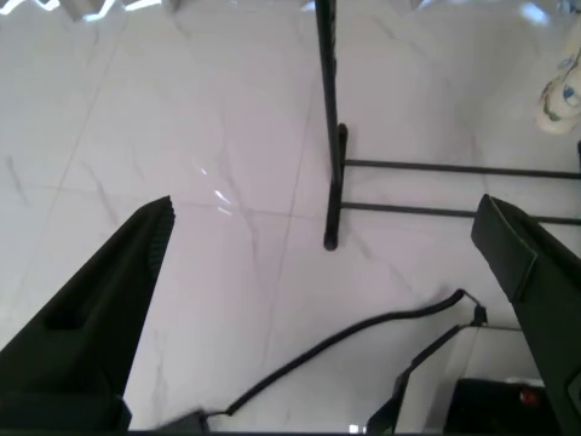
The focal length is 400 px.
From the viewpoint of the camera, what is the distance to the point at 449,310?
1029mm

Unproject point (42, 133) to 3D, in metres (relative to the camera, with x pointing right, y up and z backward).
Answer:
(-0.859, 0.293, -1.366)

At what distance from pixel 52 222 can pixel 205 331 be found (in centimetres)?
62.2

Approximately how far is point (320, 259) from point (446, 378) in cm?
45.7

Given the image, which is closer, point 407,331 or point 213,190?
point 407,331

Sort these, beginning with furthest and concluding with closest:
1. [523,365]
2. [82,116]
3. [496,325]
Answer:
1. [82,116]
2. [496,325]
3. [523,365]

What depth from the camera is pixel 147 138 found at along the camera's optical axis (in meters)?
1.312

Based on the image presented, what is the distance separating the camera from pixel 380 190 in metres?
1.163

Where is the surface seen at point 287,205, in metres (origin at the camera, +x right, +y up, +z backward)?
(-0.006, 0.036, -1.179)

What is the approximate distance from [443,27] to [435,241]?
0.763 m

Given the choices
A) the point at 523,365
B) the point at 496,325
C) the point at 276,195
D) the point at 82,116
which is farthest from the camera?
the point at 82,116

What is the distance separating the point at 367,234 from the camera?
1.123 meters

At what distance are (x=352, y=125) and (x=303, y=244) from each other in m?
0.419

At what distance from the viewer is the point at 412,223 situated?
3.671ft

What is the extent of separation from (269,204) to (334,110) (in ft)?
1.404

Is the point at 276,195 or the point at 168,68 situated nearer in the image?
the point at 276,195

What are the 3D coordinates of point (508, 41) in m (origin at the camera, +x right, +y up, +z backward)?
(0.725, 0.583, -1.283)

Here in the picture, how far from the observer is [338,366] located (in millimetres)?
1020

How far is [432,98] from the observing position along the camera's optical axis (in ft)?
4.090

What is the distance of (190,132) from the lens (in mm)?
1302

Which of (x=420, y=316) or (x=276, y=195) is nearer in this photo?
(x=420, y=316)

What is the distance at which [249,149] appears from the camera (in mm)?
1255

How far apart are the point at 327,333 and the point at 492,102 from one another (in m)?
0.875
